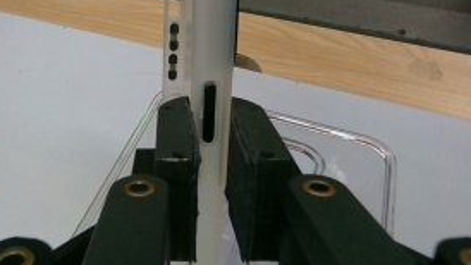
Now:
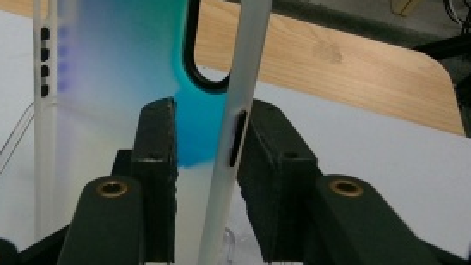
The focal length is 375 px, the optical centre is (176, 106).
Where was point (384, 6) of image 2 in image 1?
out of view
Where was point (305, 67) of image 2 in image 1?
[400, 84]
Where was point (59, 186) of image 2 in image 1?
hidden
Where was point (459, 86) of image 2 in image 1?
out of view
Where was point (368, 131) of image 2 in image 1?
out of view
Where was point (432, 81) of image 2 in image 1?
out of view
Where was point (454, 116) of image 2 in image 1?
out of view
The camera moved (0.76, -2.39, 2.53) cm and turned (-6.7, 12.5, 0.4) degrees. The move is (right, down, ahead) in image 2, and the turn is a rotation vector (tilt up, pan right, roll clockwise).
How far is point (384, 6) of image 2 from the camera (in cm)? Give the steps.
Same point in image 1: out of view, so can't triangulate
Depth ~ 135.3 cm
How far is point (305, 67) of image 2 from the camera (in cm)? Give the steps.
Same point in image 1: (400, 84)
Lens distortion: small
Without the rotation = (400, 84) rotated by (6.7, -12.5, -0.4) degrees = (302, 42)
Shift in y = 42 - 67 = -25 px
Pixels from centre = 42 - 106 = -64 px
Depth = (focal length * move down - pixels from centre * move ahead) / shift = (375 * (-2.39) - (-64) * 2.53) / (-25) = (-896.25 - (-161.92)) / (-25) = -734.33 / (-25) = 29.4 cm
